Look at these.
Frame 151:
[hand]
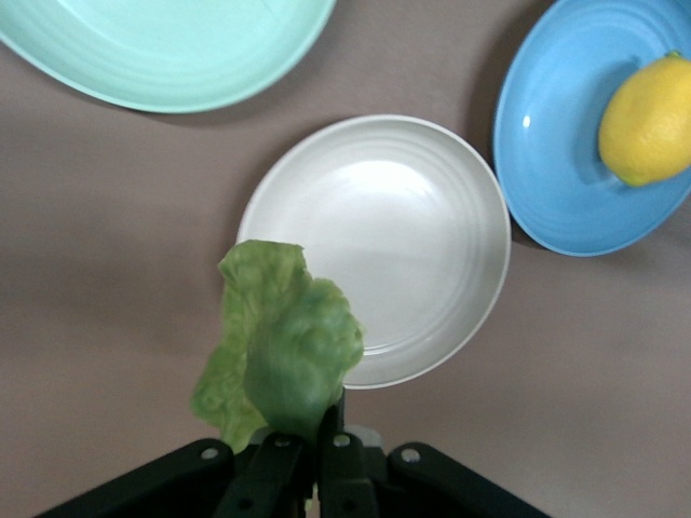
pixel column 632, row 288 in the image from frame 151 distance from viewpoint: 38.4cm.
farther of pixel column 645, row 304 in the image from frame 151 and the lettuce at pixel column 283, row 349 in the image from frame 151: Pixel column 645, row 304 in the image from frame 151.
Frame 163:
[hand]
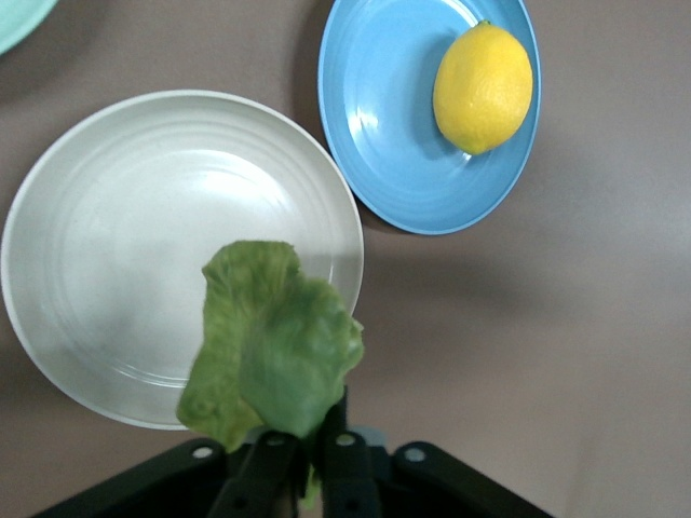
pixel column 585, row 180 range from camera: 41.9cm.
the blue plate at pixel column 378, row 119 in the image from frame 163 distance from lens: 28.9cm.
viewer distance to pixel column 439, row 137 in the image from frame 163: 31.5cm.
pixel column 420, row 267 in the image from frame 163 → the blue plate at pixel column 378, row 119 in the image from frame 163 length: 12.1cm.
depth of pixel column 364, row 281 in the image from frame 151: 31.0cm.
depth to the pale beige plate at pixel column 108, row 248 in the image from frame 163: 22.9cm.
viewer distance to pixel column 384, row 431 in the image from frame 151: 36.2cm.
